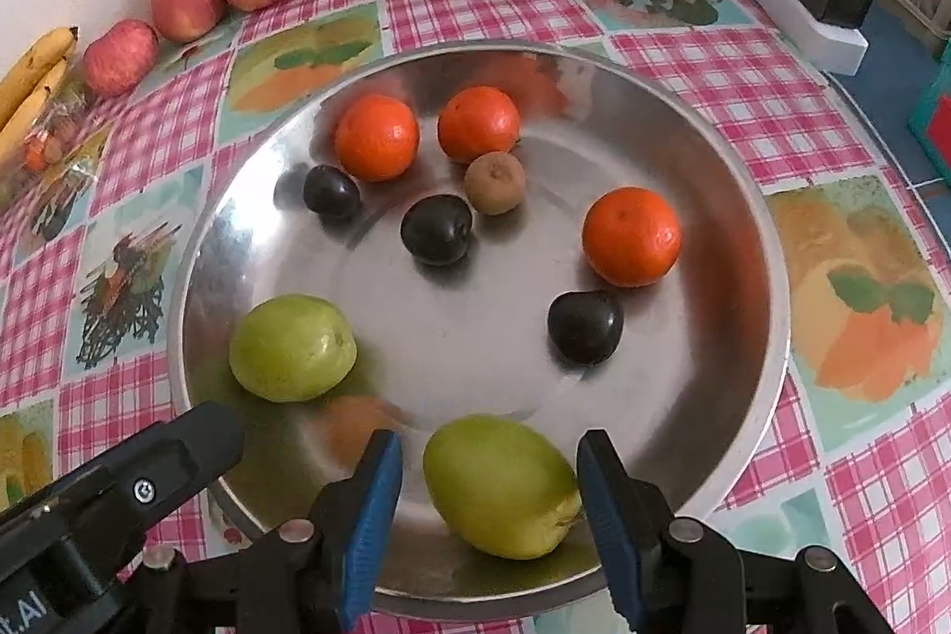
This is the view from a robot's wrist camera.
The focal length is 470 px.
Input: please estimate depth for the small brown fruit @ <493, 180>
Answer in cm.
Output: Close to 17.7 centimetres.
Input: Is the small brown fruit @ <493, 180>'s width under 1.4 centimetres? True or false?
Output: False
